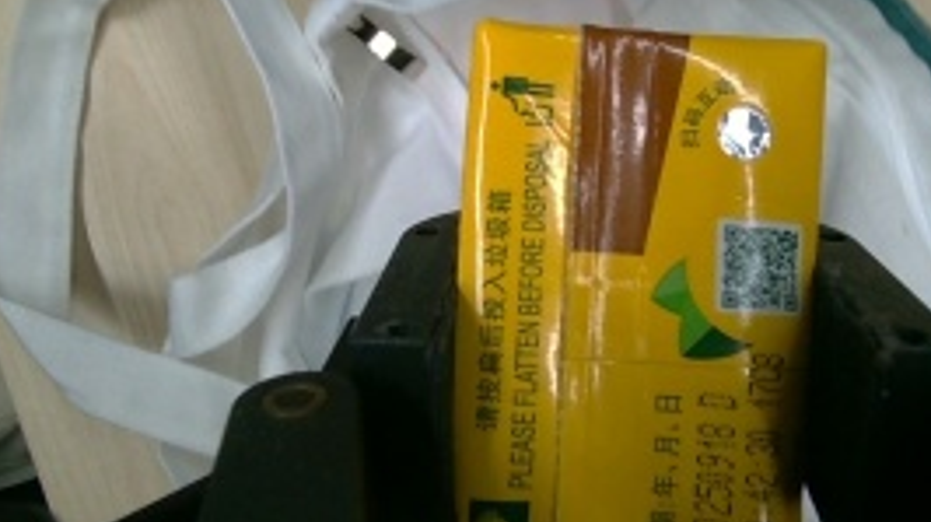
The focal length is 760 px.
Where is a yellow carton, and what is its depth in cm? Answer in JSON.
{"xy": [645, 134], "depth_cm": 7.1}
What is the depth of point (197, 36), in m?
0.272
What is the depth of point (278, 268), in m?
0.221
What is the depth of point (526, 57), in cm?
7.2
